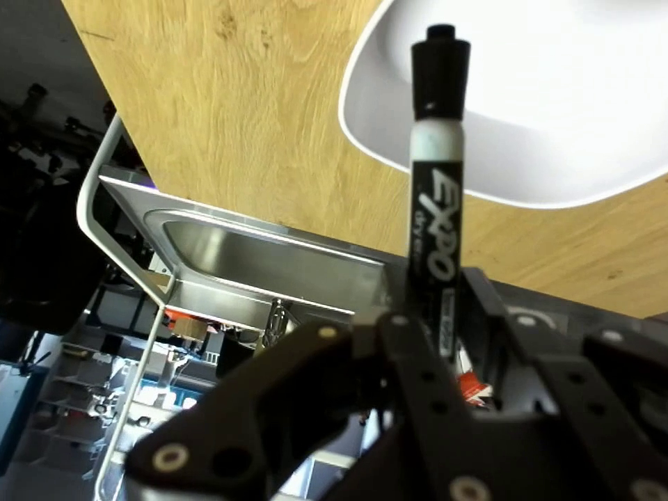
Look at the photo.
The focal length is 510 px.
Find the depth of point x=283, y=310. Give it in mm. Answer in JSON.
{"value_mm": 1104}
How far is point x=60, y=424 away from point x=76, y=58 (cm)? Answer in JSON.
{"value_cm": 359.3}
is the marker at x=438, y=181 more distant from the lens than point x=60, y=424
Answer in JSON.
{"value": false}
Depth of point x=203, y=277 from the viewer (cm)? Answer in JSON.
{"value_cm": 105.8}
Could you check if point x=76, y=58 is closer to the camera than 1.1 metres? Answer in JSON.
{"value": false}
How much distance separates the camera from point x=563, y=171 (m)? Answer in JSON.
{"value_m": 0.308}
